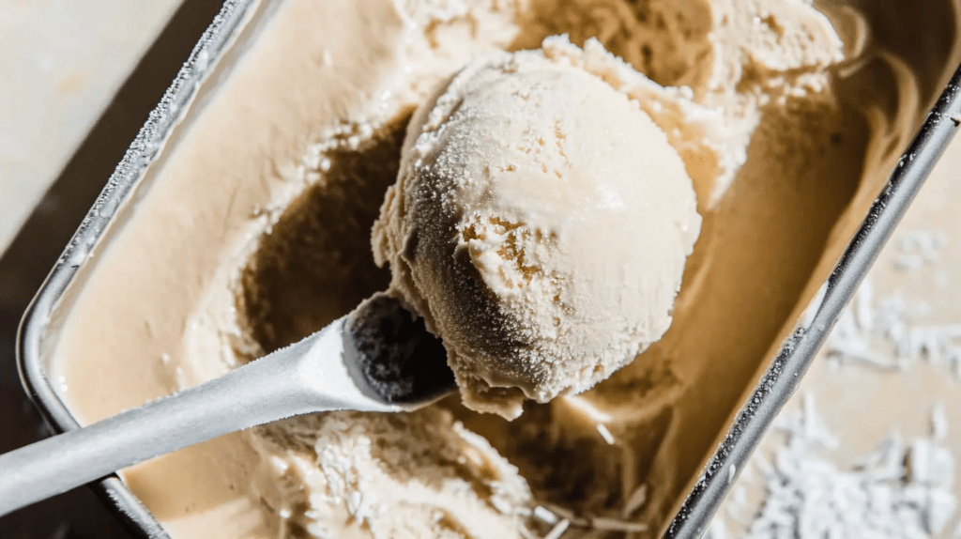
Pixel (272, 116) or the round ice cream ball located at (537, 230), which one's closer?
the round ice cream ball located at (537, 230)
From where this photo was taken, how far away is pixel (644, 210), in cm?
16.7 centimeters
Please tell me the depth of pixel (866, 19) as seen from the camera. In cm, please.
19.1 centimeters
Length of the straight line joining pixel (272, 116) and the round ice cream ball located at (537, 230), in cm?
6.3 centimeters
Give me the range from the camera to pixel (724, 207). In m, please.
0.201 meters
